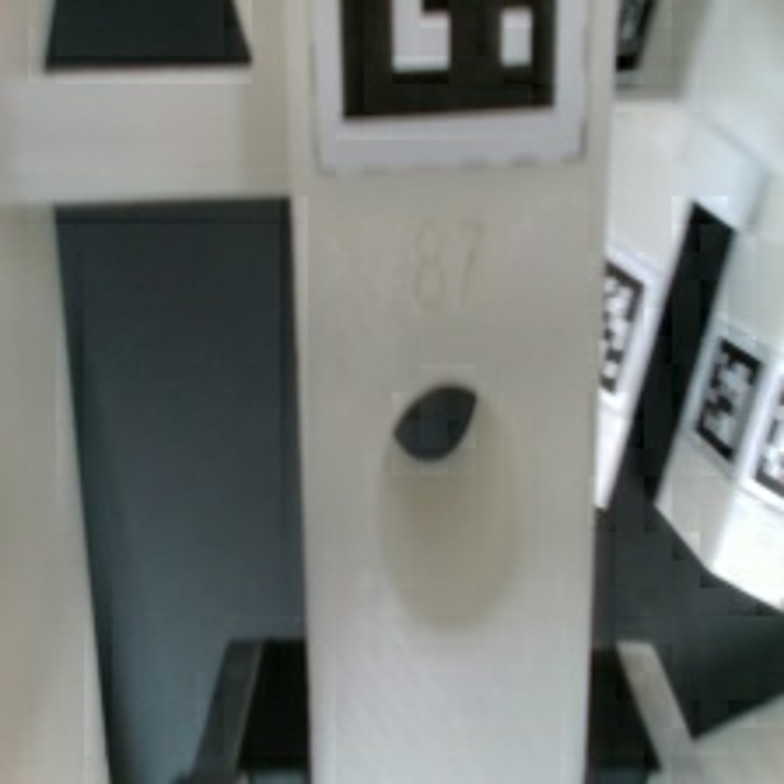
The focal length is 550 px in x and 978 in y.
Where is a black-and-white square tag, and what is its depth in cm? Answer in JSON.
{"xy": [733, 376], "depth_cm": 18.2}
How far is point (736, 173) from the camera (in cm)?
17.9
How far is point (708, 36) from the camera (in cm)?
11.5
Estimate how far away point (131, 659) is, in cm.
19.7
